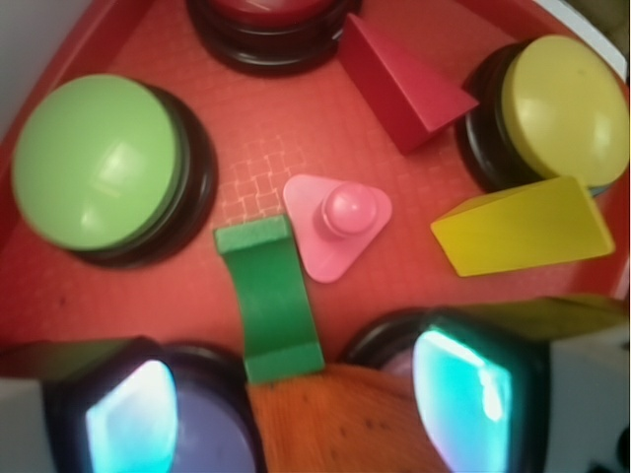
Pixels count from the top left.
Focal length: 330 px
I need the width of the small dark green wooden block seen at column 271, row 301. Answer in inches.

I'd put it at 1.2 in.

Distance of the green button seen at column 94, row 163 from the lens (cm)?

About 12.3 cm.

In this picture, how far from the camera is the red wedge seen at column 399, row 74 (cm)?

12.9 cm.

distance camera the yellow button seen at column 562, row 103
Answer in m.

It's about 0.123 m away.

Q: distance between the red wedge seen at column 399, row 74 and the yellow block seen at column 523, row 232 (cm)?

Roughly 7.9 cm.

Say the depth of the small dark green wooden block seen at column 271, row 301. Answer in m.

0.139 m from the camera.

